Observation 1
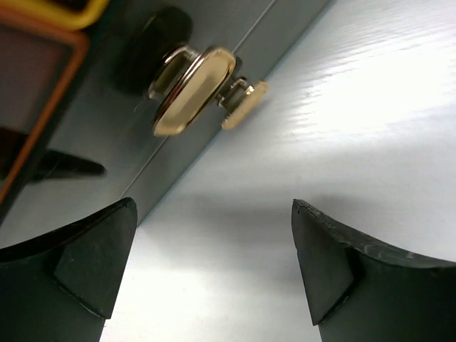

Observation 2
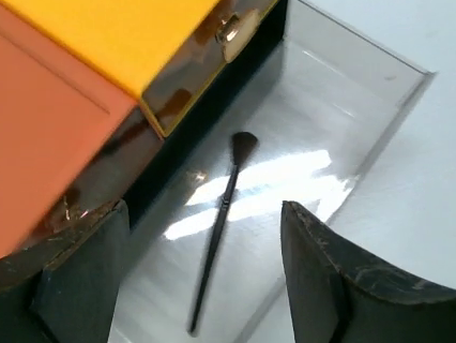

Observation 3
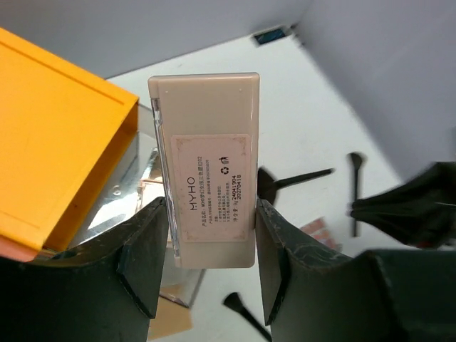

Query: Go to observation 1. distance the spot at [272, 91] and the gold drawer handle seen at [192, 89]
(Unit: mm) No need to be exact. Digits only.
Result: 114
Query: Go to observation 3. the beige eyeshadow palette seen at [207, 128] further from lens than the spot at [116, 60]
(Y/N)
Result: N
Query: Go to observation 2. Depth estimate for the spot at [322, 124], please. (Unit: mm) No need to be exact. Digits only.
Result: 464
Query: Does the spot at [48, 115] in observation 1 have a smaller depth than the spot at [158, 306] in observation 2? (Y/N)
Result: Y
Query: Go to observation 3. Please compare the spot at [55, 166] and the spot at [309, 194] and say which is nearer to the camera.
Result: spot at [55, 166]
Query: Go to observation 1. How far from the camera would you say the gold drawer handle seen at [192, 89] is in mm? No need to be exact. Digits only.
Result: 114
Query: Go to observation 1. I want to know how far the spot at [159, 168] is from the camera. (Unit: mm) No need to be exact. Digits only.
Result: 195
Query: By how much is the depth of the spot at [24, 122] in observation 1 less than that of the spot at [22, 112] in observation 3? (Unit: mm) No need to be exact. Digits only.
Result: 167
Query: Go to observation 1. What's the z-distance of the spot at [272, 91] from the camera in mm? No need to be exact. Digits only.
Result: 212
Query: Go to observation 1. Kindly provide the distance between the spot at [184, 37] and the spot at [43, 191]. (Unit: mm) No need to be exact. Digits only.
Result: 83
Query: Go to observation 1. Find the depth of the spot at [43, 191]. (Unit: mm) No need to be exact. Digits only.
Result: 113
